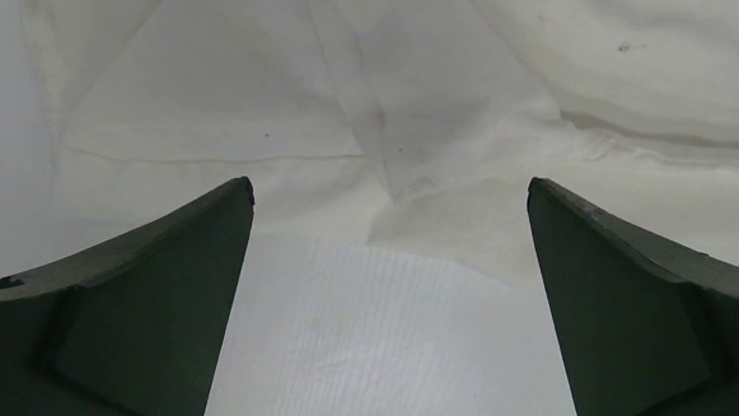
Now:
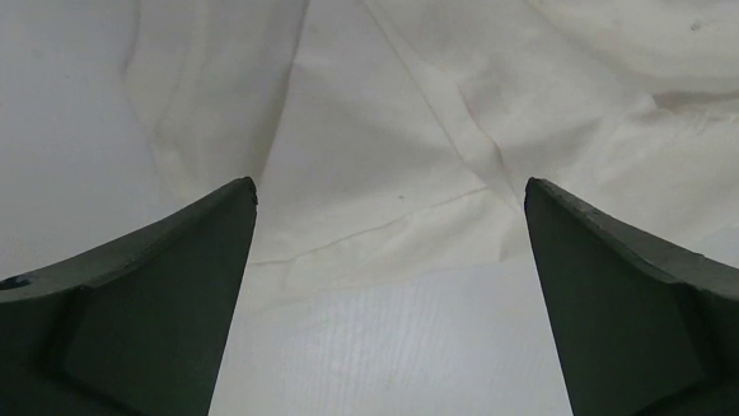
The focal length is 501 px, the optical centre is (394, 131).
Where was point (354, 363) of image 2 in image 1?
[366, 410]
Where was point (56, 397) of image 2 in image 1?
on the gripper
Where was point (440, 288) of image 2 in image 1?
[463, 347]
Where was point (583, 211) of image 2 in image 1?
on the gripper
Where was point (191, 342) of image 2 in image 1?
on the gripper
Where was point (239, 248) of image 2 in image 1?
on the gripper
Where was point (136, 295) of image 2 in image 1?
on the gripper
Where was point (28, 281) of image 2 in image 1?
on the gripper
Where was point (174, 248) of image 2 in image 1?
on the gripper
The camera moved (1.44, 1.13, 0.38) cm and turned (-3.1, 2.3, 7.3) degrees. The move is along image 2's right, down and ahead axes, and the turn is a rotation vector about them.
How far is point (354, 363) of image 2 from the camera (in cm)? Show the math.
In image 1: (366, 410)
Lens distortion: small
With the camera's turn undone = (366, 410) rotated by (3.1, -2.3, -7.3) degrees = (380, 378)
Disparity in x = 380 - 354 = 26 px
Pixels from centre = 380 - 394 = -14 px
Depth = (focal length × move right - pixels from centre × move ahead) / disparity = (501 × 1.44 - (-14) × 0.38) / 26 = (721.44 - (-5.32)) / 26 = 726.76 / 26 = 28.0 cm
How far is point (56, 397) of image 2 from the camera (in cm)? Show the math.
In image 1: it moves with the camera, so can't triangulate
Estimated depth ≈ 6.5 cm
